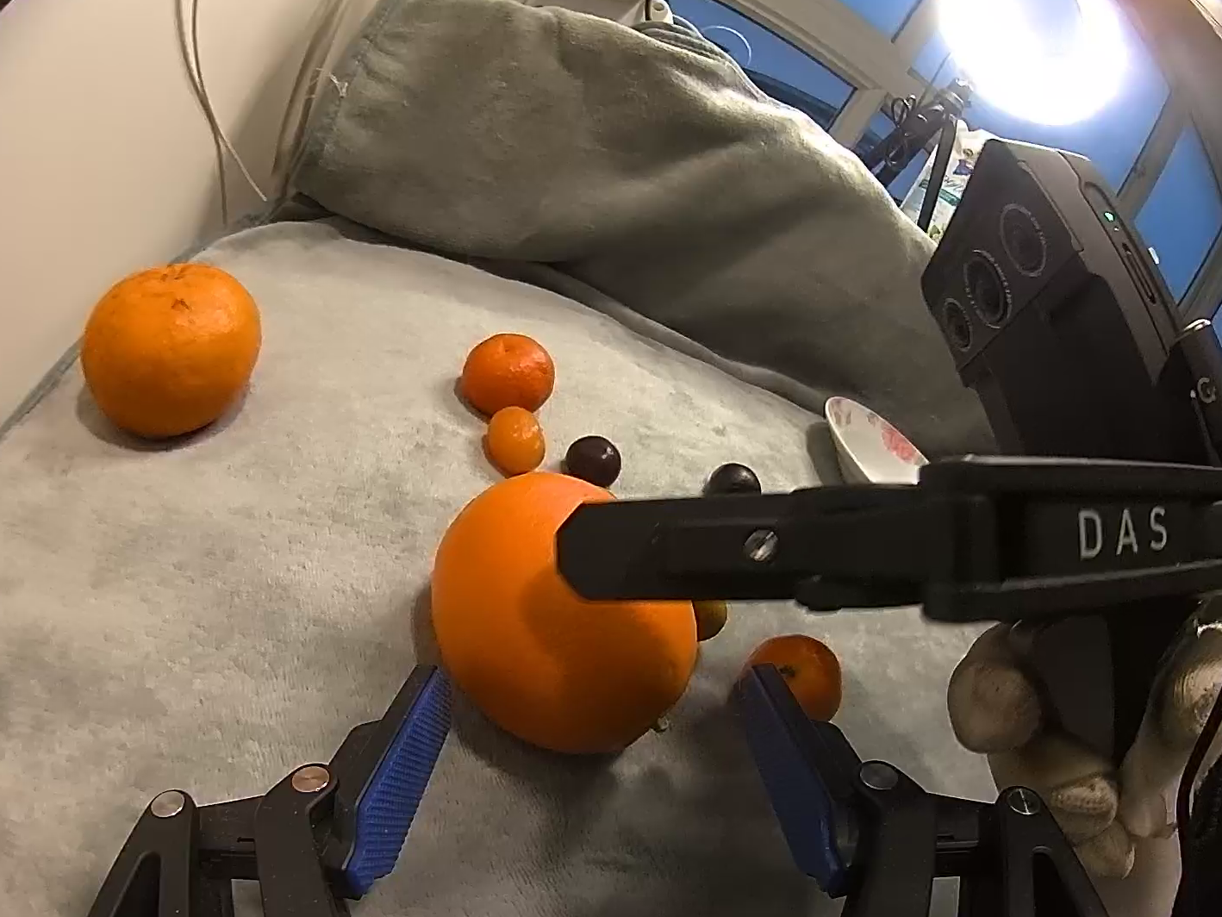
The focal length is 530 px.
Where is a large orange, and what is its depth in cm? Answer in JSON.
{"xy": [563, 670], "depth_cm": 10.4}
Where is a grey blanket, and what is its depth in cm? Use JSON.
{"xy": [481, 126], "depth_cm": 25.3}
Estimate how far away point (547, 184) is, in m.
0.283
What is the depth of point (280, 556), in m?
0.134
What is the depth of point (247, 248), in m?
0.222
